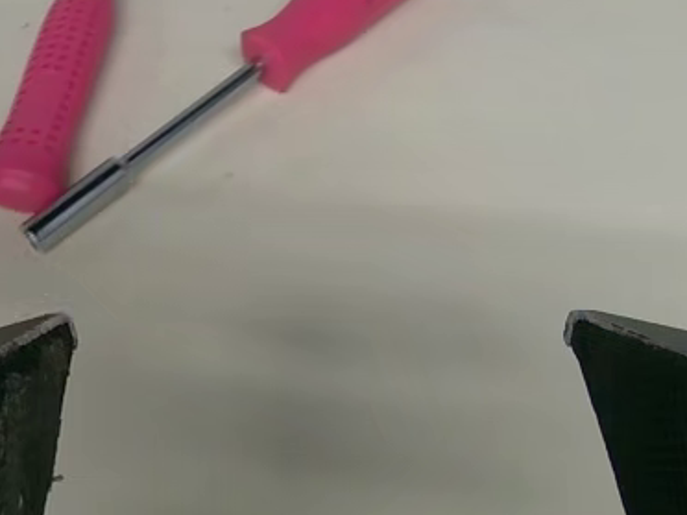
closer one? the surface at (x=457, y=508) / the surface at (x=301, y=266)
The surface at (x=457, y=508).
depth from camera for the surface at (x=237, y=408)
16.3 centimetres.
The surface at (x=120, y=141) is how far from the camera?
21.7 centimetres.
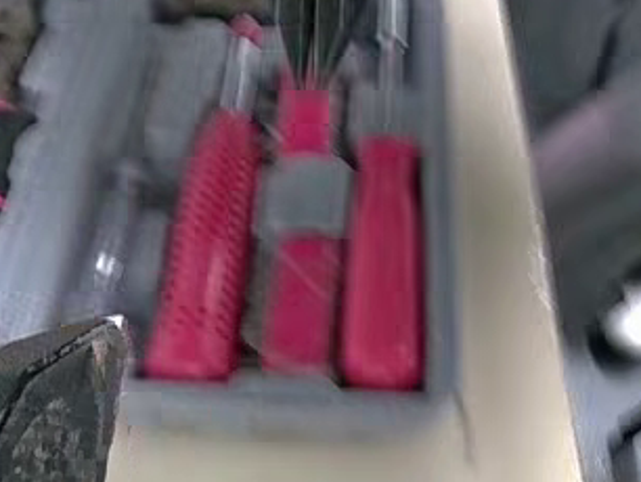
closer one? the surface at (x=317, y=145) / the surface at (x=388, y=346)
The surface at (x=388, y=346).
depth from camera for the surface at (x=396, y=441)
21.3 centimetres.
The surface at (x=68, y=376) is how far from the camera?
8.1 centimetres.
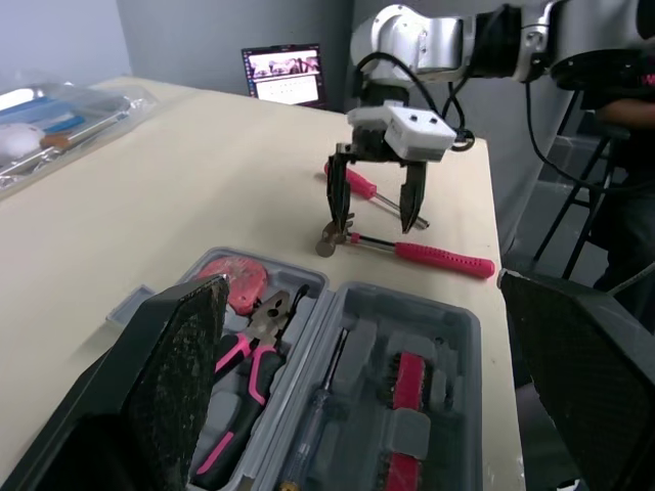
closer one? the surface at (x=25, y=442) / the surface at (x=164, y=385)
The surface at (x=164, y=385).
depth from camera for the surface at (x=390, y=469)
22.5 centimetres.
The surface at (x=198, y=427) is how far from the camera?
7.8 centimetres.
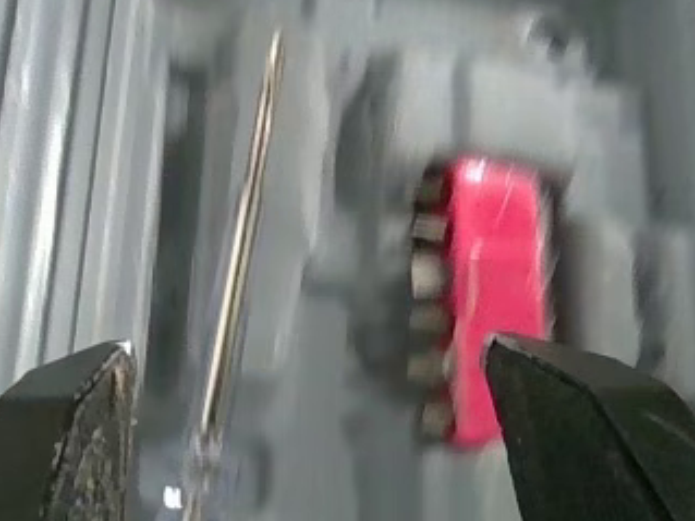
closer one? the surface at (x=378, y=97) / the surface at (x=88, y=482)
The surface at (x=88, y=482).
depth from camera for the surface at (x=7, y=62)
12.9 centimetres.
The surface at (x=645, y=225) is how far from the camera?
16.3 centimetres.
